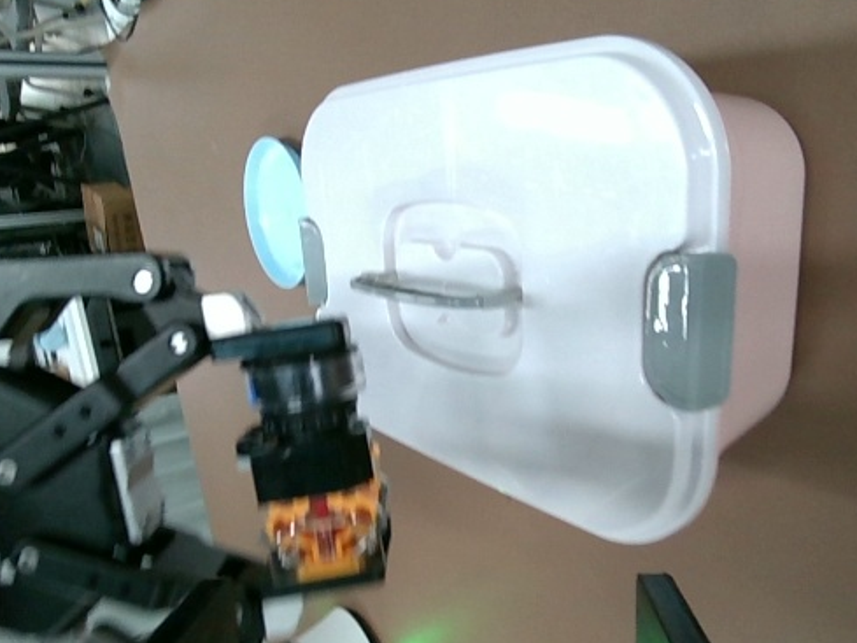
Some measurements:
Input: Ignoring left-right and up-down, how far ahead of the fingers along the gripper's axis is the orange switch at pixel [318, 456]?
Output: Still 0.018 metres.
Input: Does the direction the gripper faces take it within 0.024 metres of the orange switch at pixel [318, 456]? Return a boolean.
Output: false
